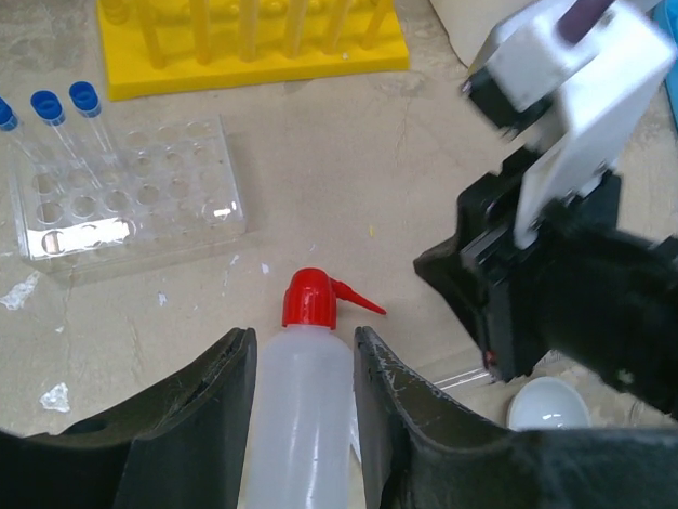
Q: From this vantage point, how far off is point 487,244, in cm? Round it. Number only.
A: 17
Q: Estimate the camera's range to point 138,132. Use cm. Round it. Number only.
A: 31
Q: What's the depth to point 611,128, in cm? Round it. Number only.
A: 15
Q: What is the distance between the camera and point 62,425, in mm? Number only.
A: 273
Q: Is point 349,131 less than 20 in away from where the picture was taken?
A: Yes.
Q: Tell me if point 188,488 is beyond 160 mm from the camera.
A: No.
